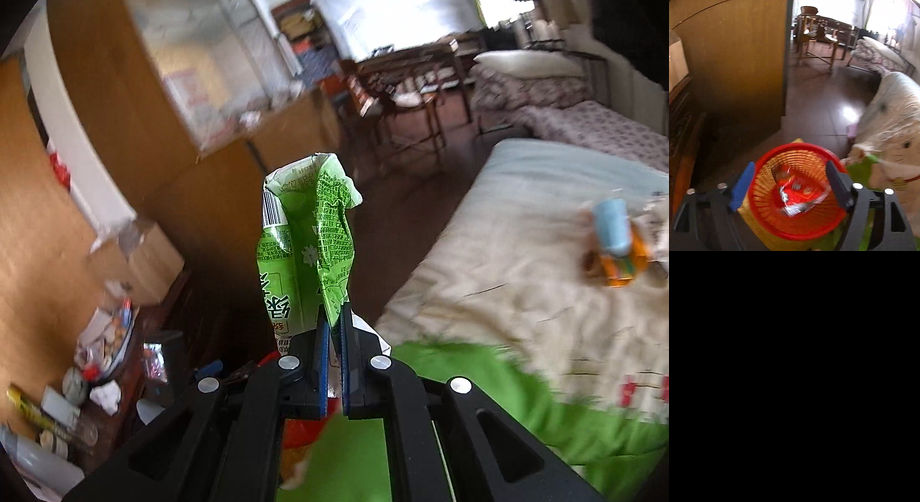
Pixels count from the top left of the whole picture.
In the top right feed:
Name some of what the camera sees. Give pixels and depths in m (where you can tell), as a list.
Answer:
- red mesh wastebasket (769,154)
- red snack bag (798,191)
- wooden cabinet (728,73): 0.443 m

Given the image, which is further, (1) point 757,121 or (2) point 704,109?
(1) point 757,121

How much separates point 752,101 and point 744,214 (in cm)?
51.8

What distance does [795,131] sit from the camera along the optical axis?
0.731m

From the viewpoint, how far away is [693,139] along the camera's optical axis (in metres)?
0.394

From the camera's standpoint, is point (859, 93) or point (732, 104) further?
point (859, 93)

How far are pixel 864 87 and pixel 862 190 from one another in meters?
1.474

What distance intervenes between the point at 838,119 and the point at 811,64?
3.309 ft

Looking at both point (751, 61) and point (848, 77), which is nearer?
point (751, 61)

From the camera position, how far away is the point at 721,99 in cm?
54.5

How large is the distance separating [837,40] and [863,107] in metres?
0.800

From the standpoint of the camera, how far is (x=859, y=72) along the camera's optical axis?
59.12 inches

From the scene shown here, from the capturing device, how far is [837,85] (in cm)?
113.1

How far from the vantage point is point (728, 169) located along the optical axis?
0.534 m

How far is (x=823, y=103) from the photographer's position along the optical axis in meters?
0.924

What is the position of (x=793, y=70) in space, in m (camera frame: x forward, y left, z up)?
(1.272, 0.006, 0.630)

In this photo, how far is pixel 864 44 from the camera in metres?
1.094

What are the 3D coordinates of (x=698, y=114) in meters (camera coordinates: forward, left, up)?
(0.438, 0.467, 0.059)
